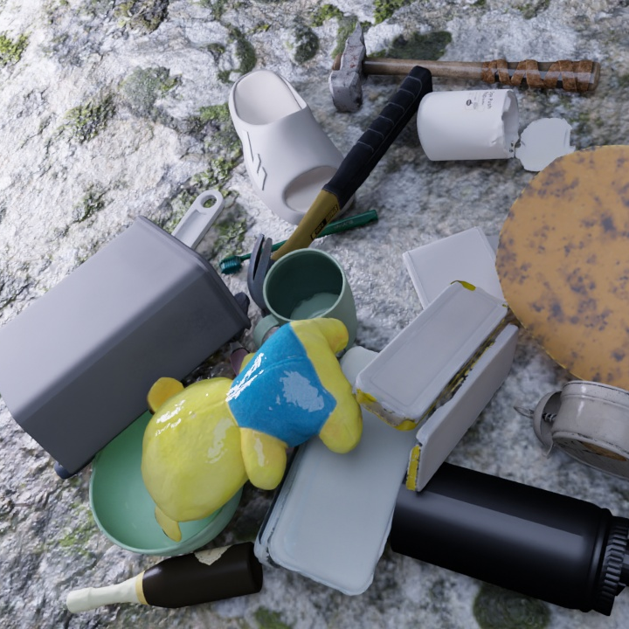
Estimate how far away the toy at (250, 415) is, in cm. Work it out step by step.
Edge pixels: (141, 474), (350, 384)
True size across the line of sight ≈ 19.4 cm
Size in pixels = √((350 − 141)² + (474 − 384)²) = 228 px
Focal length ≈ 800 px
Depth = focal length × true size ÷ size in pixels = 800 × 19.4 ÷ 228 = 68.1 cm
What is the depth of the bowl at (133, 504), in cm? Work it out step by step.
Edge pixels: (99, 452), (209, 542)
True size across the line of sight ≈ 13.6 cm
Size in pixels = √((209 − 99)² + (542 − 452)²) = 142 px
Depth = focal length × true size ÷ size in pixels = 800 × 13.6 ÷ 142 = 76.6 cm
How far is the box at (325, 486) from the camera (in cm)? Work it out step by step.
Edge pixels: (375, 351), (289, 570)
True size across the line of sight ≈ 21.6 cm
Size in pixels = √((375 − 289)² + (570 − 351)²) = 235 px
Depth = focal length × true size ÷ size in pixels = 800 × 21.6 ÷ 235 = 73.5 cm
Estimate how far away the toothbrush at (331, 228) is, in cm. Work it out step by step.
Edge pixels: (219, 268), (378, 215)
True size across the line of sight ≈ 19.0 cm
Size in pixels = √((378 − 219)² + (268 − 215)²) = 168 px
Depth = focal length × true size ÷ size in pixels = 800 × 19.0 ÷ 168 = 90.5 cm
